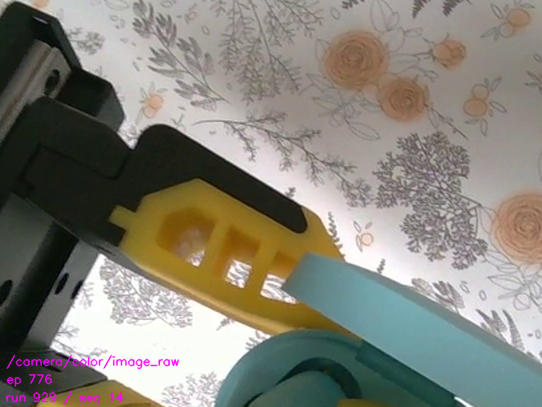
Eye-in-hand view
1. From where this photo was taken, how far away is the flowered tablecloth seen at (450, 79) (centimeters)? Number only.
33.0
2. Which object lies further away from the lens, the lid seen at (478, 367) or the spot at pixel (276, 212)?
spot at pixel (276, 212)
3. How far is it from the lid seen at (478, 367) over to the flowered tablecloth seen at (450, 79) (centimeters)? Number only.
28.8
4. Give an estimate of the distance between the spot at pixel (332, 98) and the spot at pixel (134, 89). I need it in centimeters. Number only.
14.2
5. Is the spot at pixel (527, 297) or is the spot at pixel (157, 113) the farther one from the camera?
spot at pixel (157, 113)
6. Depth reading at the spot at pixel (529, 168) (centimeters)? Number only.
31.1
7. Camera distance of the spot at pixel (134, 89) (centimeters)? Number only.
37.5
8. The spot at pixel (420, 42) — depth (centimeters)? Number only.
33.9
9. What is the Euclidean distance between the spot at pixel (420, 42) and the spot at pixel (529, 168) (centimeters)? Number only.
10.2
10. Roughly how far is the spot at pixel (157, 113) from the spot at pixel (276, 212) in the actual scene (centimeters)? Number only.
28.2
